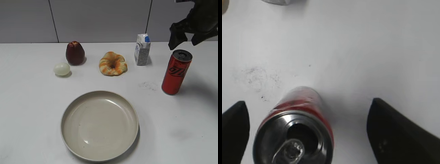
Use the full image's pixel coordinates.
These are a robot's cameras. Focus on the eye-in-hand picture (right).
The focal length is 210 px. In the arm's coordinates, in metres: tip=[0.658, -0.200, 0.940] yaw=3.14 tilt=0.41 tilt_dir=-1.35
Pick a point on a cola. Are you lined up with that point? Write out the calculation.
Cola: at (293, 140)
Spot straight below the gripper: (311, 111)
Error right in the image ≈ -0.012 m
Error up in the image ≈ -0.017 m
Image right, in the arm's axes = (cos(yaw), sin(yaw)) = (cos(3.14), sin(3.14)) = (-1.000, 0.002)
Image up, in the arm's axes = (-sin(yaw), cos(yaw)) = (-0.002, -1.000)
Move = error right · image right + error up · image up = -0.012 · (-1.000, 0.002) + (-0.017) · (-0.002, -1.000) = (0.012, 0.017) m
Target = tip + move = (0.658, -0.200) + (0.012, 0.017) = (0.670, -0.183) m
Distance to move = √(0.012² + 0.017²) = 0.021 m
Lined up (within 0.02 m)? 0.021 ≥ 0.02, so no
